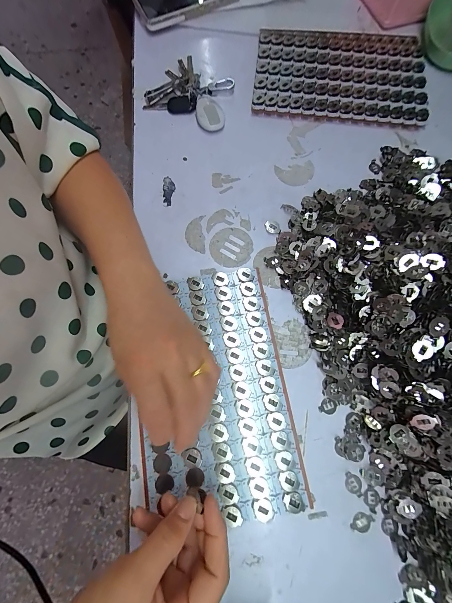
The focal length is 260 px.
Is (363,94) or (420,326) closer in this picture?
(420,326)

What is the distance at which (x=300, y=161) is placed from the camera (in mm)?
361

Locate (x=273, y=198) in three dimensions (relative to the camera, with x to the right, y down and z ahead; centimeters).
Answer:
(6.4, -13.8, 34.8)

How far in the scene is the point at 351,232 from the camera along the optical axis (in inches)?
11.52

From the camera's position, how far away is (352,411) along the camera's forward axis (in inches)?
10.83

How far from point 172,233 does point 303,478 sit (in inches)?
12.14

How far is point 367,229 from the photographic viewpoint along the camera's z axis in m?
0.289

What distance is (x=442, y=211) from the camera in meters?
0.289

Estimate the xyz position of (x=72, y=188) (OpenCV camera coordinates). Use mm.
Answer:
(-158, -116, 267)

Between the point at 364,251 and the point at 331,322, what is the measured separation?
8.5 centimetres

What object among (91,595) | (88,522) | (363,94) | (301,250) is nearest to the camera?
(91,595)

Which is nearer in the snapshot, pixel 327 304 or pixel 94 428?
pixel 327 304

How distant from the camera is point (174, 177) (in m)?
0.357

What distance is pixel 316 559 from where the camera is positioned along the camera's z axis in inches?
9.54

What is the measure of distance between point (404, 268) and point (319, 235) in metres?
0.094

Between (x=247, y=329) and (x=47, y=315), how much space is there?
194 millimetres

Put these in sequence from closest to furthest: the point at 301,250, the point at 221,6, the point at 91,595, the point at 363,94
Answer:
1. the point at 91,595
2. the point at 301,250
3. the point at 363,94
4. the point at 221,6

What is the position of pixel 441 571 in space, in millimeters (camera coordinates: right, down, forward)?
(187, 235, 227)

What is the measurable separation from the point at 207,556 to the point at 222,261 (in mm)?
270

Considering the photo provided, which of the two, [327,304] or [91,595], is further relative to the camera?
[327,304]

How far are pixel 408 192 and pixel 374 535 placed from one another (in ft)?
1.218

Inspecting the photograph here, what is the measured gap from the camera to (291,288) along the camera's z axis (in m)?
0.308

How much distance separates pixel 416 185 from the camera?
31.9cm
